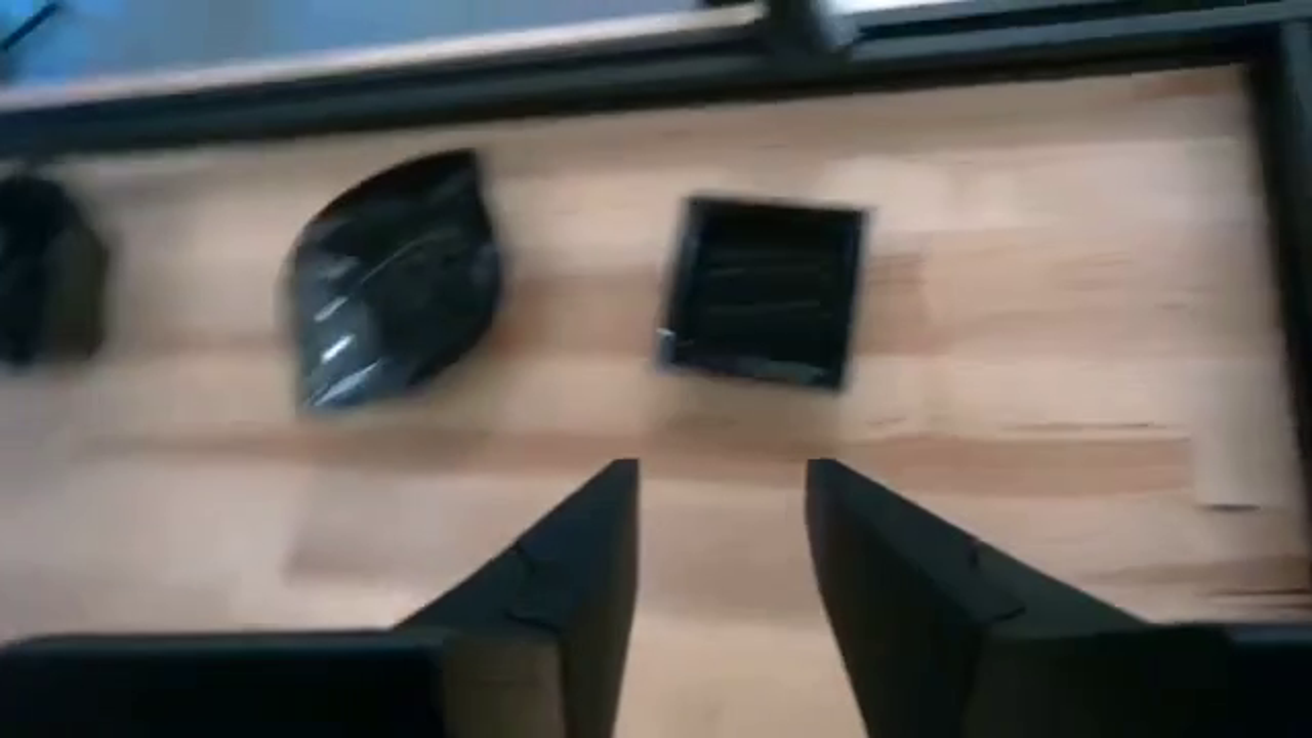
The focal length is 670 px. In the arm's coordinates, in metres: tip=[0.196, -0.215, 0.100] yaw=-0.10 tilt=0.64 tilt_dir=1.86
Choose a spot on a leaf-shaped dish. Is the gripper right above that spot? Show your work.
Leaf-shaped dish: at (394, 271)
Going straight down, the gripper lands at: (795, 502)
Error right in the image ≈ -0.138 m
Error up in the image ≈ 0.083 m
Image right, in the arm's axes = (cos(yaw), sin(yaw)) = (cos(-0.10), sin(-0.10)) = (0.995, -0.100)
Image up, in the arm's axes = (-sin(yaw), cos(yaw)) = (0.100, 0.995)
Move = error right × image right + error up × image up = -0.138 × (0.995, -0.100) + 0.083 × (0.100, 0.995) = (-0.129, 0.096) m
New position = tip + move = (0.196, -0.215) + (-0.129, 0.096) = (0.067, -0.119) m
Length of the move = √((-0.129)² + 0.096²) = 0.161 m
Lined up (within 0.02 m)? 0.161 ≥ 0.02, so no
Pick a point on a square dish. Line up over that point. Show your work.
Square dish: at (763, 292)
Going straight down, the gripper lands at: (795, 502)
Error right in the image ≈ -0.007 m
Error up in the image ≈ 0.070 m
Image right, in the arm's axes = (cos(yaw), sin(yaw)) = (cos(-0.10), sin(-0.10)) = (0.995, -0.100)
Image up, in the arm's axes = (-sin(yaw), cos(yaw)) = (0.100, 0.995)
Move = error right × image right + error up × image up = -0.007 × (0.995, -0.100) + 0.070 × (0.100, 0.995) = (0.000, 0.070) m
New position = tip + move = (0.196, -0.215) + (0.000, 0.070) = (0.196, -0.145) m
Length of the move = √(0.000² + 0.070²) = 0.070 m
Lined up to begin with (within 0.02 m)? 0.070 ≥ 0.02, so no
